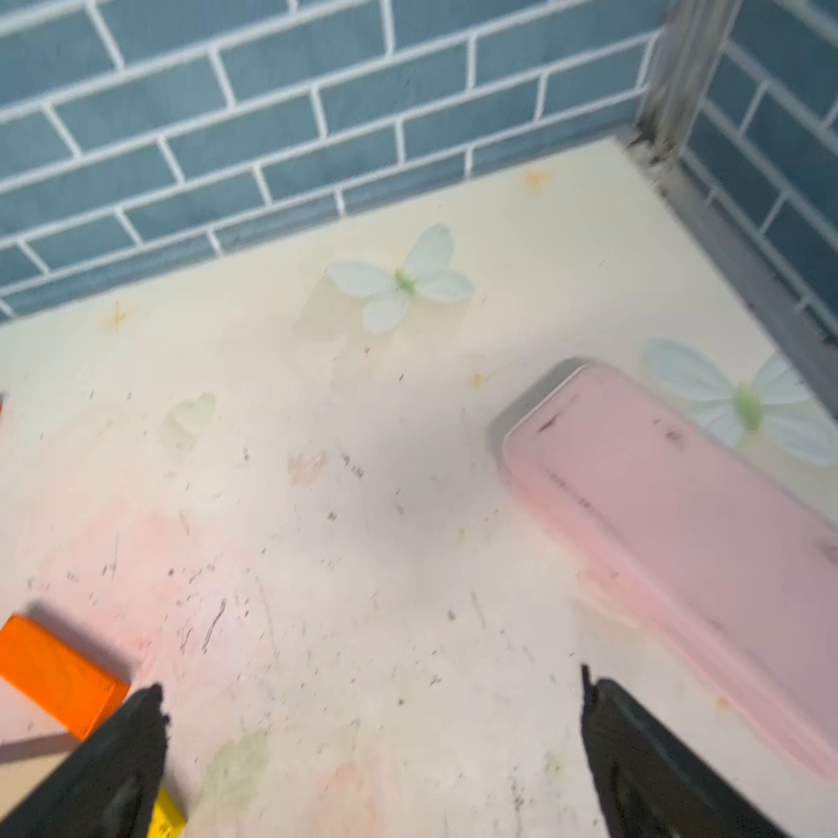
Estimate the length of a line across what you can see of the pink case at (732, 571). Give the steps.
Actual size ≈ 8.9 cm
Edges: (676, 648), (789, 494)
Size in the image = sqrt((789 - 676)^2 + (648 - 494)^2) = 191 px
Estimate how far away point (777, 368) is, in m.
0.289
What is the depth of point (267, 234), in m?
0.440
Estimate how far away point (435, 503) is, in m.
0.288
